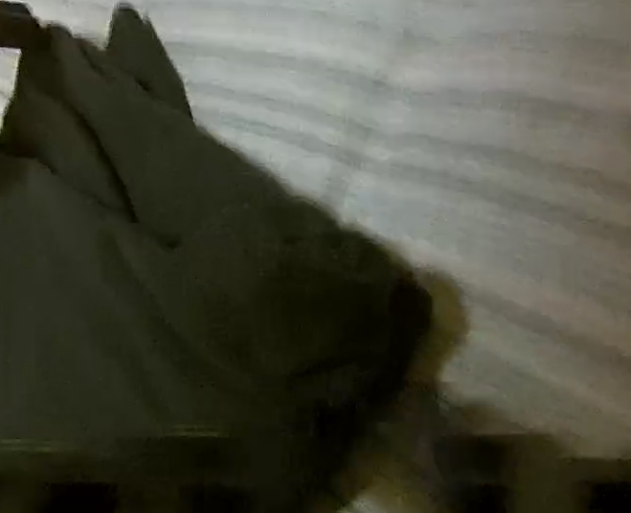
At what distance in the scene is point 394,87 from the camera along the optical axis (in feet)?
0.867

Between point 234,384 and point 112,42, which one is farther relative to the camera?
point 112,42

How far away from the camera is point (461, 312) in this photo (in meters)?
0.218

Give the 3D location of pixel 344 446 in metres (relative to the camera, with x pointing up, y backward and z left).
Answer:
(-0.059, -0.216, -0.009)

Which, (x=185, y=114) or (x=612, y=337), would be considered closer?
(x=612, y=337)

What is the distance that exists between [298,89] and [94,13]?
0.647 feet

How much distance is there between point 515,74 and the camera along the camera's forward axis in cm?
23.7

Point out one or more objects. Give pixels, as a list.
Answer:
- garment (112, 291)

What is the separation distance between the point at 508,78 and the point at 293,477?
152mm

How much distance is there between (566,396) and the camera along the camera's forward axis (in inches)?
7.51

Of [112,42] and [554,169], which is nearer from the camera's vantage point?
[554,169]

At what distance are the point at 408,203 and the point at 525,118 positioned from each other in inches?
1.96

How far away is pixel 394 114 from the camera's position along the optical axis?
26.0 centimetres

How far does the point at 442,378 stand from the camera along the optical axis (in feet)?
0.699

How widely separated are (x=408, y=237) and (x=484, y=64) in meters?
0.070

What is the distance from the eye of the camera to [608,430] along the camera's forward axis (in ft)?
0.592

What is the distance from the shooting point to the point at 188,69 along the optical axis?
1.106ft

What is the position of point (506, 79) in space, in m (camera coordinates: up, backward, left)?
(0.062, -0.238, -0.067)
